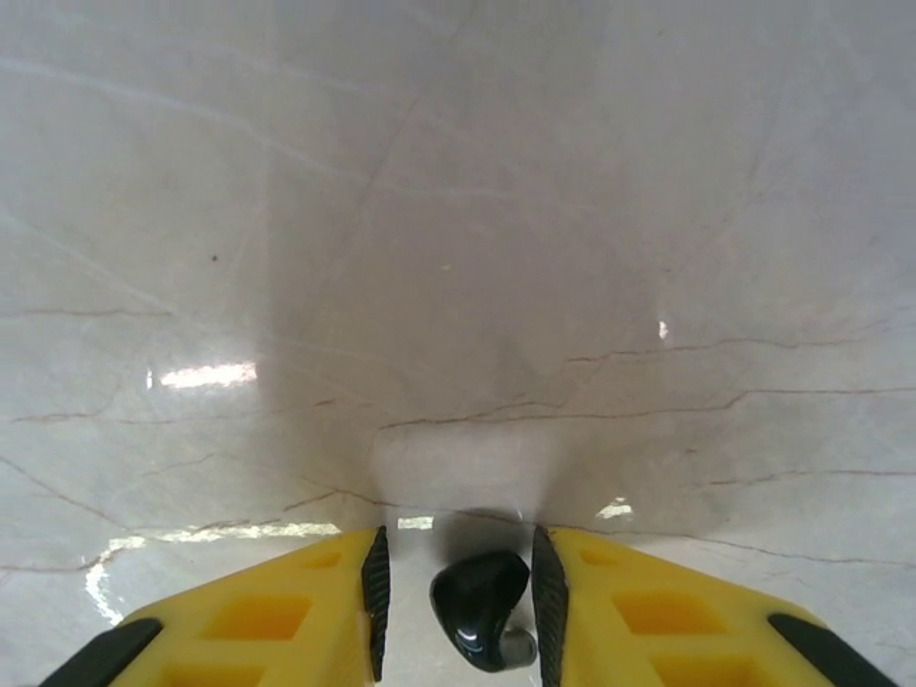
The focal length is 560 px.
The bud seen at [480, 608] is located 8 mm from the end effector's fingertips.
